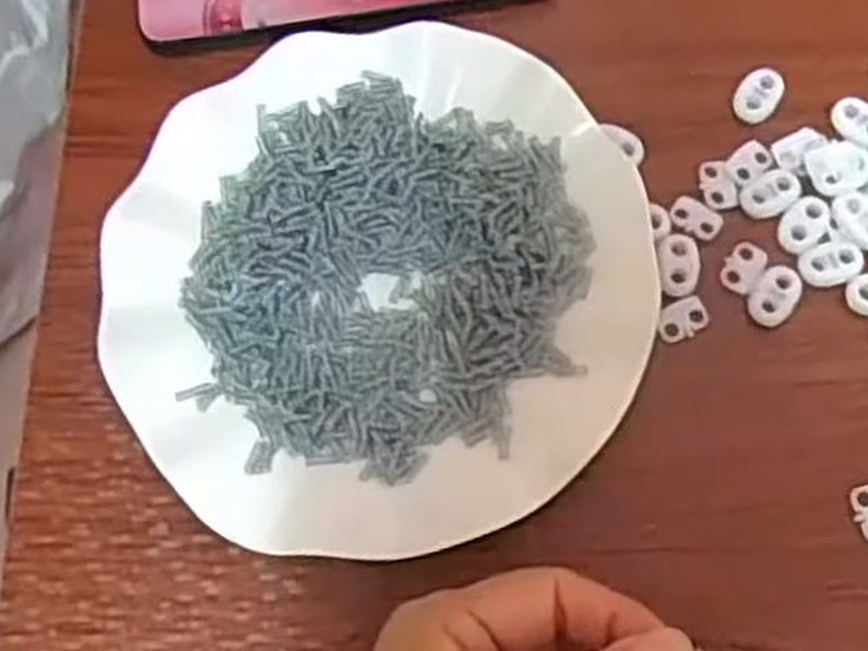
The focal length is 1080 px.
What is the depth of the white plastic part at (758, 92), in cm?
40.6
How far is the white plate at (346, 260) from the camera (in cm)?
37.4
